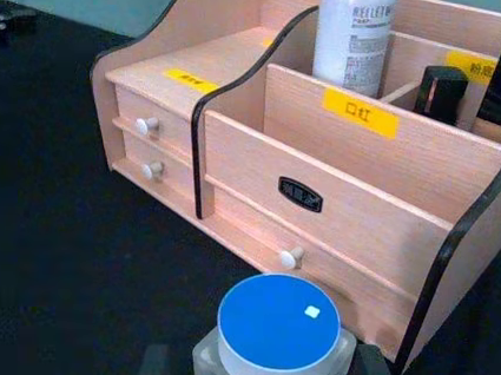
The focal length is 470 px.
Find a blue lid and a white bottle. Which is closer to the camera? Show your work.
Blue lid: at (279, 321), depth ≈ 20.2 cm
White bottle: at (357, 5), depth ≈ 25.9 cm
Depths: 20.2 < 25.9
Closer to the camera: blue lid
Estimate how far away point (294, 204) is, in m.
0.262
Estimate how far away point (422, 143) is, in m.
0.250
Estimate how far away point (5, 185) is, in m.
0.374
